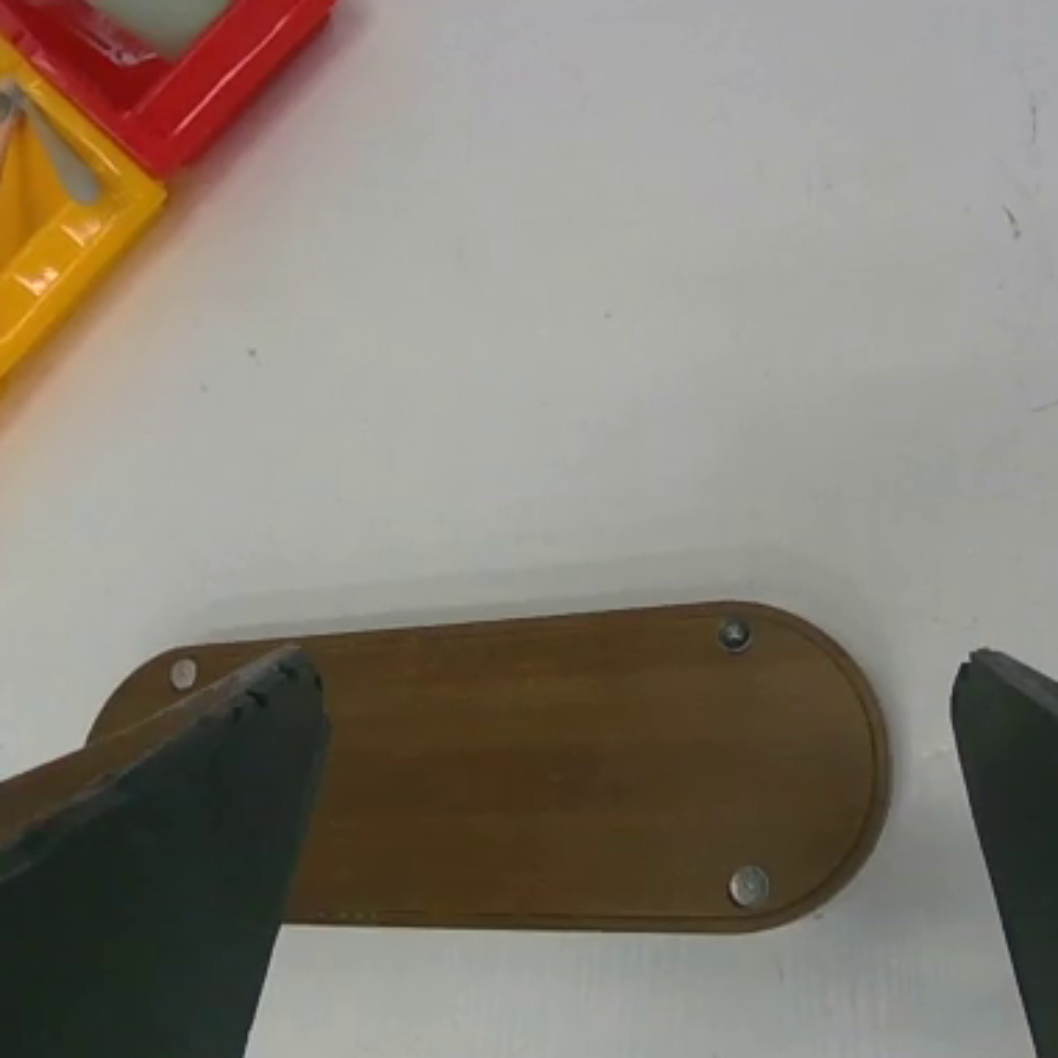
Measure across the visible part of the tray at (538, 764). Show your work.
True size ~ 9.9 cm
Opposite edges: (480, 624), (503, 929)
Apparent size = sqrt((503 - 480)**2 + (929 - 624)**2) = 306 px
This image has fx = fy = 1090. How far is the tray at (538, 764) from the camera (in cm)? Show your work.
Distance = focal length * true size / apparent size = 1090 * 9.9 / 306 = 35.3 cm
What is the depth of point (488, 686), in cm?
36.4
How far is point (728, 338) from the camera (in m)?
0.398
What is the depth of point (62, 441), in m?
0.505
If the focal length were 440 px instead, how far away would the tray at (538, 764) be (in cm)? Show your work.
Distance = focal length * true size / apparent size = 440 * 9.9 / 306 = 14.2 cm
